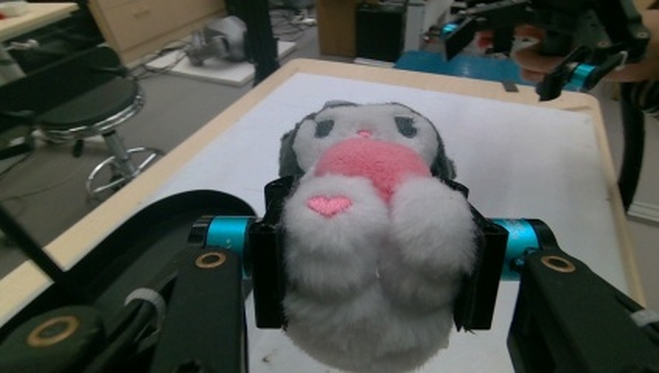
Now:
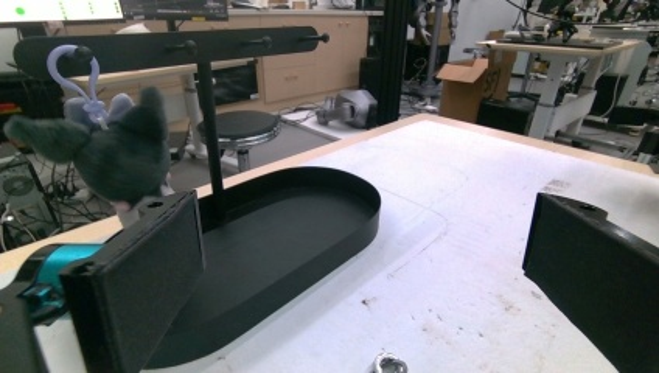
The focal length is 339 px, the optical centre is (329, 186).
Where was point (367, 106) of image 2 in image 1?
[241, 35]
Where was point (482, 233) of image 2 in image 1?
hidden
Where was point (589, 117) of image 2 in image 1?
[455, 4]
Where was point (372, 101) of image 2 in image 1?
[244, 29]
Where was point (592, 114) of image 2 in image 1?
[456, 1]
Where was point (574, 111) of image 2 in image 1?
[441, 3]
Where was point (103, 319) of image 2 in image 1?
on the gripper
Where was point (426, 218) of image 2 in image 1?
hidden
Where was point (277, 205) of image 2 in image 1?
[150, 254]
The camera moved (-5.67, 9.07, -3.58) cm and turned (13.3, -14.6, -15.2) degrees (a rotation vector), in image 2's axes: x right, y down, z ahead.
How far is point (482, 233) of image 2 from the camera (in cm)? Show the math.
Same point in image 1: hidden, so can't triangulate
Depth by eye ≈ 36.0 cm
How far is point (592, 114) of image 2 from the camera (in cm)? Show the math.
Same point in image 1: (456, 1)
Lens distortion: small
Without the rotation = (456, 1) rotated by (-13.3, 14.6, 15.2) degrees = (589, 125)
Parallax in y = 125 − 114 = 11 px
Pixels from centre = 125 − 186 = -61 px
Depth = (focal length × move down − pixels from centre × move ahead) / parallax = (339 × 9.07 − (-61) × (-3.58)) / 11 = (3074.73 − 218.38) / 11 = 2856.35 / 11 = 259.7 cm
